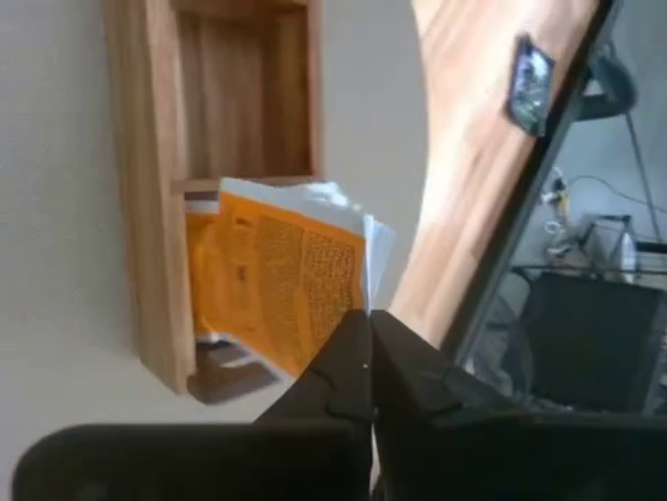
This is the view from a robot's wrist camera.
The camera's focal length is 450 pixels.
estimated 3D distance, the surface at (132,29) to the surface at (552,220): 255.2 cm
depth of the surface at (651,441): 3.6 cm
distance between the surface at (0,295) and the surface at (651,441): 20.5 cm
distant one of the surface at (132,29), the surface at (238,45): The surface at (238,45)
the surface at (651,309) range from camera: 190.2 cm
